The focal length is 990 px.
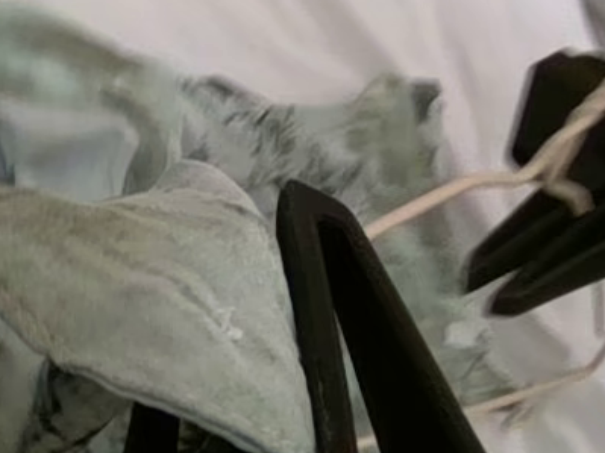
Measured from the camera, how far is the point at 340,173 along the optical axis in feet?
1.395

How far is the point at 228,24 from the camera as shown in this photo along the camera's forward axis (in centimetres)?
46.0

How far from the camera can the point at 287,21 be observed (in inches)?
19.15

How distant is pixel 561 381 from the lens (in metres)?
0.491

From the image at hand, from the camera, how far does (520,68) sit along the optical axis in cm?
58.4

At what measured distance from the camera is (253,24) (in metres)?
0.470

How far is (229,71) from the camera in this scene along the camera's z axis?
44.6 centimetres

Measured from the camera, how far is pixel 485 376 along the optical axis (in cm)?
46.7

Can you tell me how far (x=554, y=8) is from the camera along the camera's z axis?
2.077 ft
